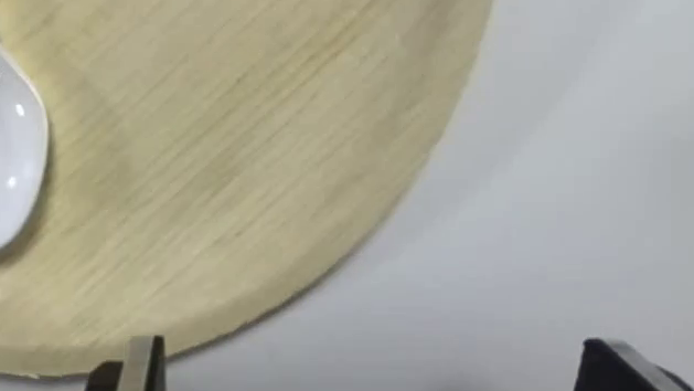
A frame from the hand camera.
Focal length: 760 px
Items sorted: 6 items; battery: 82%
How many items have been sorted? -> 6 items
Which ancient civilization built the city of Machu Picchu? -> The Inca
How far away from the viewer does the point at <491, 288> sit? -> 235 millimetres.
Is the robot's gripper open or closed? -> The gripper is open.
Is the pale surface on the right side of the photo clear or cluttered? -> It is mostly clear.
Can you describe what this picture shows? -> A round-edged, light wooden board or tray lies on a pale surface, with part of a glossy white object at the left edge and dark gripper fingertips at the bottom.
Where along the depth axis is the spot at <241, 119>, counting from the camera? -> 218 millimetres.
